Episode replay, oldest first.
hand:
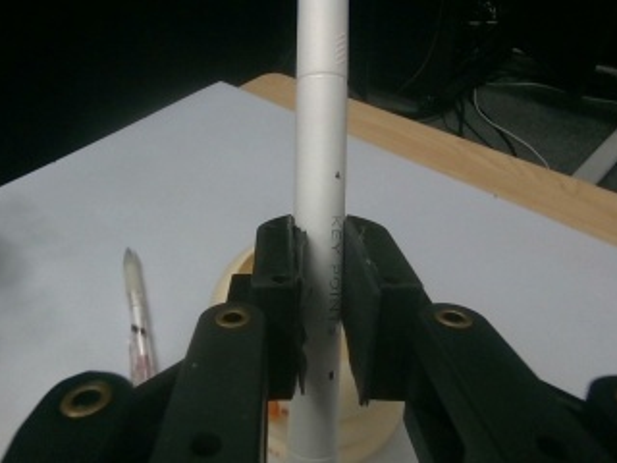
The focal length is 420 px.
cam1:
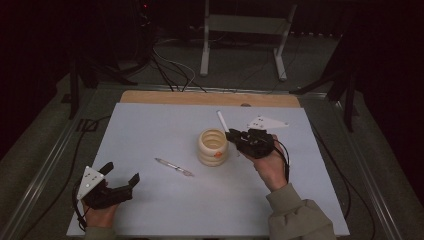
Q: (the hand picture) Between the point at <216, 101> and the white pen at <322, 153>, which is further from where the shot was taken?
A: The point at <216, 101>
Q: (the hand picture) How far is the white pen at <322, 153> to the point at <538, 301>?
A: 27.7 centimetres
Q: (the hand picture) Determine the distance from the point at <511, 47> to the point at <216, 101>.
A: 182.1 centimetres
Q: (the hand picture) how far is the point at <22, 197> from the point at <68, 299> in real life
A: 17.5 centimetres
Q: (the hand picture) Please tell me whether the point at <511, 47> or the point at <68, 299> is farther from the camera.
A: The point at <511, 47>
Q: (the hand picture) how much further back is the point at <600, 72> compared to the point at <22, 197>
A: 131.4 centimetres
